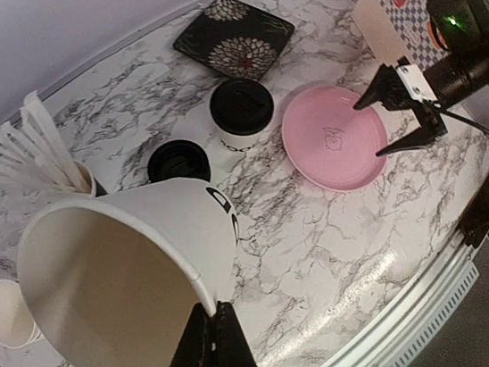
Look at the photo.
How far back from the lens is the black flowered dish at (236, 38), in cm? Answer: 58 cm
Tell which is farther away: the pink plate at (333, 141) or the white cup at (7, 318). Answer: the pink plate
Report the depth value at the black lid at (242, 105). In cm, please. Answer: 40 cm
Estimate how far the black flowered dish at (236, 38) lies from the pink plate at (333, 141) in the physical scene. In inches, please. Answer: 11 in
